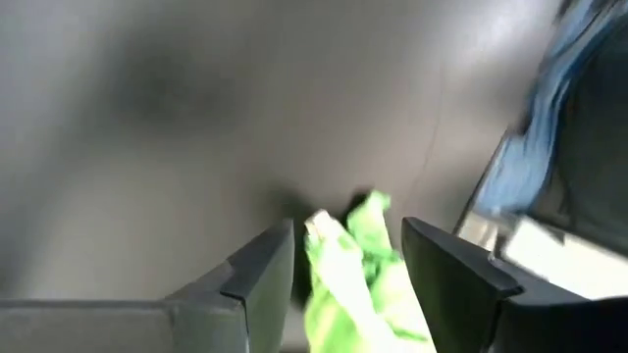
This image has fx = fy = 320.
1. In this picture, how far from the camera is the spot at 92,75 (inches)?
about 5.2 inches
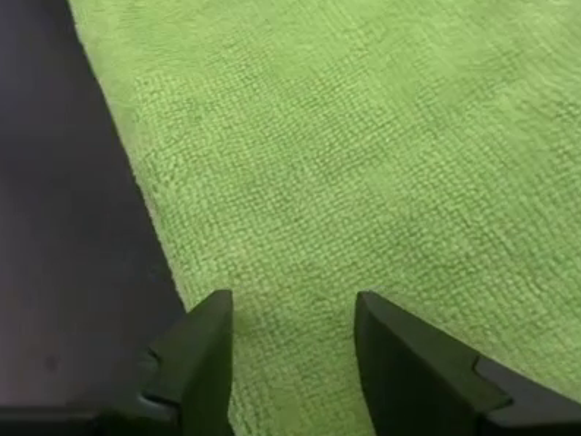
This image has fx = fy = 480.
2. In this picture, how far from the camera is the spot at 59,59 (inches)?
about 6.9 inches
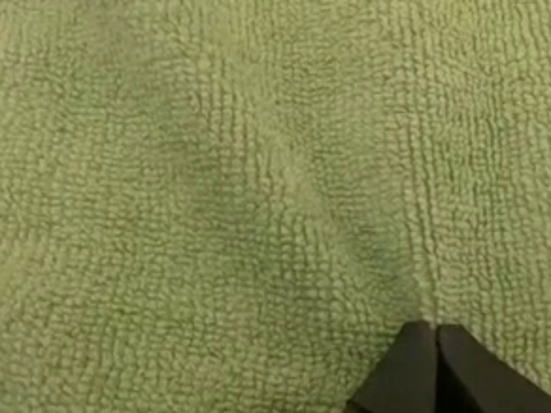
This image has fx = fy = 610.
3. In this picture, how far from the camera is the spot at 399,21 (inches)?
about 5.3 inches
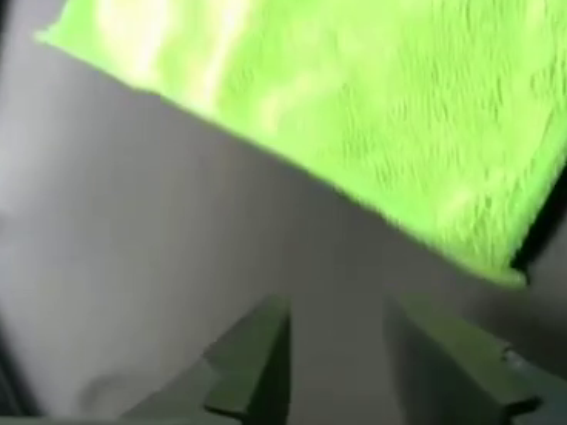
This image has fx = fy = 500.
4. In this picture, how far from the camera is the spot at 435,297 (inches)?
about 5.1 inches
